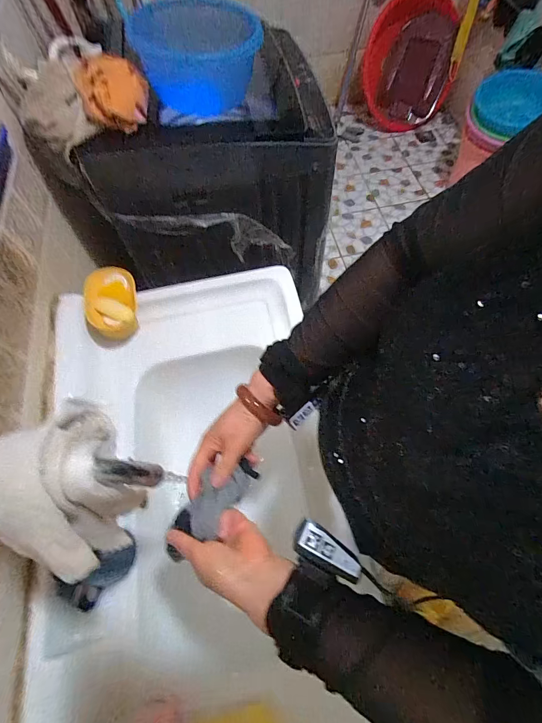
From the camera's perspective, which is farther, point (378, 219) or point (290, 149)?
point (378, 219)

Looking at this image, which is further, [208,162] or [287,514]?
[208,162]

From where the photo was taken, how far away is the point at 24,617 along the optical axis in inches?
17.02

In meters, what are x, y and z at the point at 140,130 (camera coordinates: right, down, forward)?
(-0.242, -0.429, 0.630)

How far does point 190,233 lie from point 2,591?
0.712m

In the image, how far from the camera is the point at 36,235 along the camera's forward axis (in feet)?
2.117

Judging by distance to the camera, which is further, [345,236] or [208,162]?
[345,236]

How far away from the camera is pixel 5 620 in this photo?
16.13 inches

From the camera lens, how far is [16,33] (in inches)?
30.13

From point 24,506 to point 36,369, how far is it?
0.376m

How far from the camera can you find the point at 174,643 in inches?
19.00

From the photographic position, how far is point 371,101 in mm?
2302

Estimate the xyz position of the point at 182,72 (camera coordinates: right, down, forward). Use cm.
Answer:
(-15.9, -51.7, 61.0)

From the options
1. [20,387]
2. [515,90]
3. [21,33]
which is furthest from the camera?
[515,90]

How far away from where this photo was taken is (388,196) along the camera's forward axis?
6.473ft

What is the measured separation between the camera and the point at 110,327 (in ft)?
2.087

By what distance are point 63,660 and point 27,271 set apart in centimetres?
59.0

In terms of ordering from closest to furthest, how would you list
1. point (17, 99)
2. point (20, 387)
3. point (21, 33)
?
point (20, 387)
point (17, 99)
point (21, 33)

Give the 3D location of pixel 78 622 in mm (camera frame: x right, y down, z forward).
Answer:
(-267, 361, 460)

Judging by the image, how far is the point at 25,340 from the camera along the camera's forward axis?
21.72 inches

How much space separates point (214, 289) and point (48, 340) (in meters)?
0.319

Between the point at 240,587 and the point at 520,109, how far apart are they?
2240 mm

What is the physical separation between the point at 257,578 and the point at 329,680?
0.095 m
